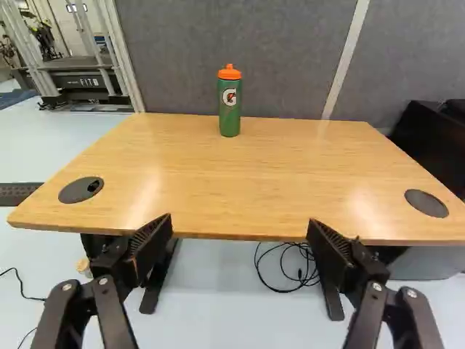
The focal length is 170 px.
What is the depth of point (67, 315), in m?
0.084
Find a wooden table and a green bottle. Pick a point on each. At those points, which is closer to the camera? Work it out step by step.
Wooden table: pixel (219, 174), depth ≈ 46.0 cm
Green bottle: pixel (229, 108), depth ≈ 56.0 cm
Compare the depths: 46.0 < 56.0
Closer to the camera: wooden table
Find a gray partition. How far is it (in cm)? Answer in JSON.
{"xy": [240, 43], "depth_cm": 63.4}
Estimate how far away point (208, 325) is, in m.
0.736
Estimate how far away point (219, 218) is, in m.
0.353
